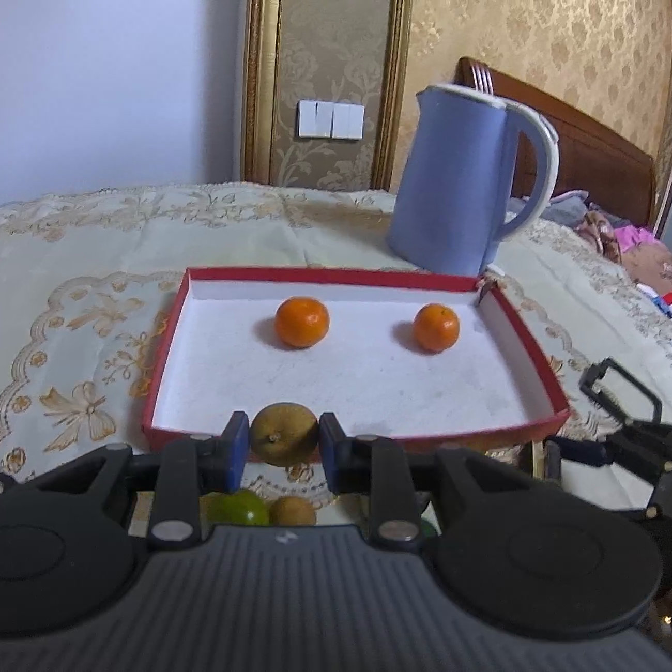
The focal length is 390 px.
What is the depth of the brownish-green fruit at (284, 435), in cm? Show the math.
Physical span ≈ 2.5 cm
Edges: (284, 402), (284, 467)
Span in pixels = 467 - 402 = 65 px
Distance from the camera = focal length * physical span / span in pixels = 390 * 2.5 / 65 = 15.0 cm
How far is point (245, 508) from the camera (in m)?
0.189
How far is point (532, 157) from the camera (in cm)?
102.4
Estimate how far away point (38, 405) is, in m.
0.255
